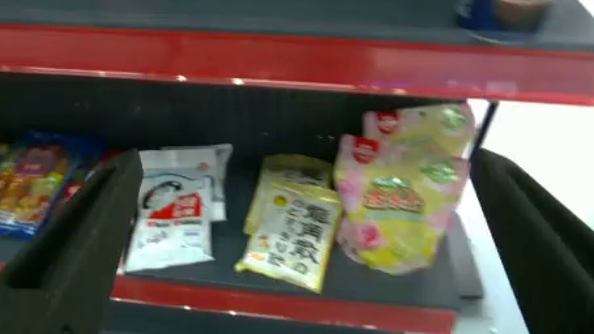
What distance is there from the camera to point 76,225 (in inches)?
3.66

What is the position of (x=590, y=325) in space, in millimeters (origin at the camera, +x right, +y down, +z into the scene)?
(53, 29, 80)

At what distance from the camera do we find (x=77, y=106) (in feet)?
2.641

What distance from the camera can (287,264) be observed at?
2.150 feet

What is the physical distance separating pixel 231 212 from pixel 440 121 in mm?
370

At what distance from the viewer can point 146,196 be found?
0.704 meters

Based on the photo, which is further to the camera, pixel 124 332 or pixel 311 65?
pixel 124 332

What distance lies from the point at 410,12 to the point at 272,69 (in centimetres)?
12.8

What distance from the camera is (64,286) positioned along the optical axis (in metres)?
0.077

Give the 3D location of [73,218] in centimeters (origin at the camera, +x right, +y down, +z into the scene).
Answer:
(-5.0, 1.2, 9.3)

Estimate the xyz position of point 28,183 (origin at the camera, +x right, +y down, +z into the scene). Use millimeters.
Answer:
(-481, 29, 742)

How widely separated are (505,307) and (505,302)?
1.8cm

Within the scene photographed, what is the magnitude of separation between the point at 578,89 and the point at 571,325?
1.030ft

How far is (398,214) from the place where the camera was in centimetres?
61.5

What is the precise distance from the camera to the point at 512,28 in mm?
325

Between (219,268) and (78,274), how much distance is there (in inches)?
23.69

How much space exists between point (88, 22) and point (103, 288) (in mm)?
311

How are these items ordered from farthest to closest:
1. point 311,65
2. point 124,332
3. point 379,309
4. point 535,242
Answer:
point 124,332 → point 379,309 → point 311,65 → point 535,242

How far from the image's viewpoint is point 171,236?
0.673 meters

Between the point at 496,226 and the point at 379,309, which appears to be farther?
the point at 379,309

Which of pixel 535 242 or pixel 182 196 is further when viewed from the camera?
pixel 182 196

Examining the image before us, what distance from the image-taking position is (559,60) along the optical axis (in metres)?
0.332

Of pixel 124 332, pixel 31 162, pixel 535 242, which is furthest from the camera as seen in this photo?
pixel 124 332
